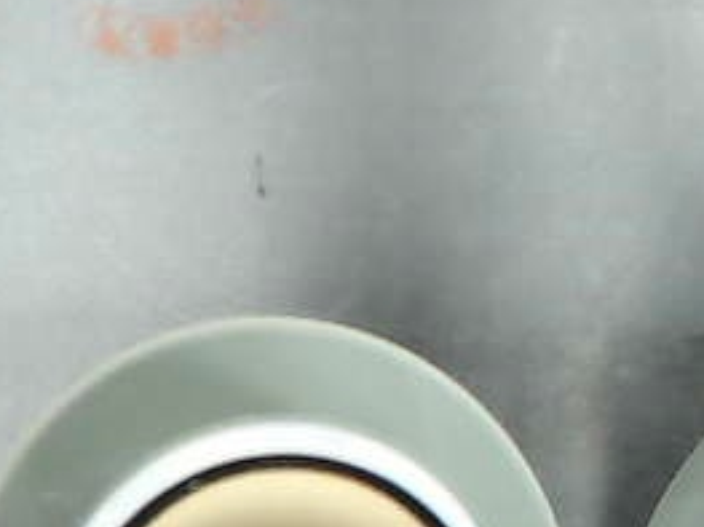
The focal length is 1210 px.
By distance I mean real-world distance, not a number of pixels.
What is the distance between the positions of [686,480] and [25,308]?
231 millimetres

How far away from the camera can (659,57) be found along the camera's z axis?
1.507 feet

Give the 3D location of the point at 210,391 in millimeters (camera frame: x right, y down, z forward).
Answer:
(-15, 14, 127)

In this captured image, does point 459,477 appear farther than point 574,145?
No

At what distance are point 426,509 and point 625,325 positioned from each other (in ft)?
1.081

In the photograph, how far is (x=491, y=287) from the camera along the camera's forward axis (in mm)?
437

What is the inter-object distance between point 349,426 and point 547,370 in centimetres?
30.9

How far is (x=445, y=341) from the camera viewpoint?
0.432m

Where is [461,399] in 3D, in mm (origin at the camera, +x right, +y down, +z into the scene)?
(13, 17, 149)

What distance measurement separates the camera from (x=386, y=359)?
140mm

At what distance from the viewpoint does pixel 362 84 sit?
45.5cm

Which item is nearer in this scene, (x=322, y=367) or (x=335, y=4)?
(x=322, y=367)

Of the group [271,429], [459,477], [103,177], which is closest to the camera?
[271,429]

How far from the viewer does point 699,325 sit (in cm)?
43.5

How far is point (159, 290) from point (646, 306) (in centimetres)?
17.4

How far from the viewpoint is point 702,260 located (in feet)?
1.446

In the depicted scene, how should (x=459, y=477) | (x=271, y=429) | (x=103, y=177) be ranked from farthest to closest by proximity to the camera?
(x=103, y=177) → (x=459, y=477) → (x=271, y=429)

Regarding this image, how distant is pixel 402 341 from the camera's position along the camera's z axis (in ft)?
1.416

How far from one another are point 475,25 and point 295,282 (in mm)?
120

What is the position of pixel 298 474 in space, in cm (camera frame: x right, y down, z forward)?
(-0.5, 2.0, 11.5)

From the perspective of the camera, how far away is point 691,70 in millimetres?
458

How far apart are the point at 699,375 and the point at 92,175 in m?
0.229

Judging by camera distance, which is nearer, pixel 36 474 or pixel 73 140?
pixel 36 474
